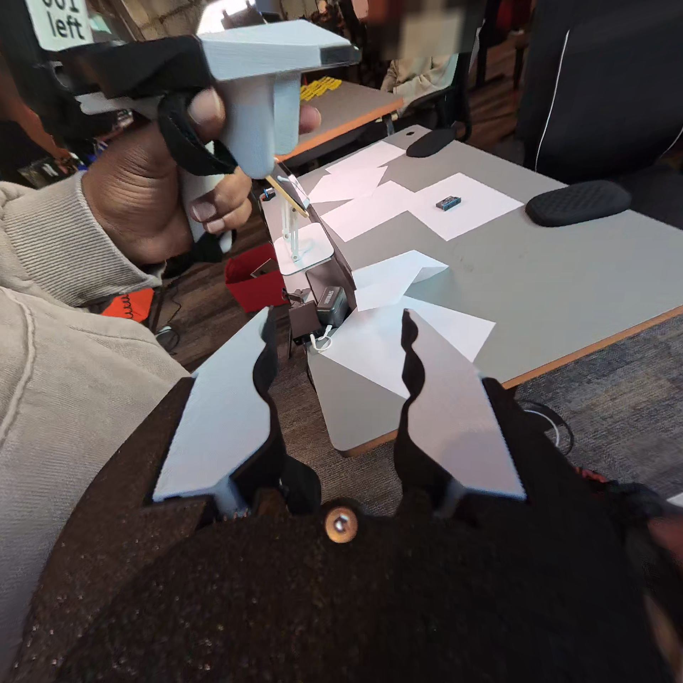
### Find how much deeper the spot at 449,255 is than the spot at 269,450 in this image. Reply in plain English.
That's about 61 cm.

### What's the range from the camera to the spot at 335,470? Reply in plain English.
The depth is 113 cm.

### I want to know how far the spot at 220,271 is from the camera. Reply in plain English.
The spot at 220,271 sits about 238 cm away.

### distance from the spot at 220,271 to the spot at 645,555? Reply in plain English.
~260 cm

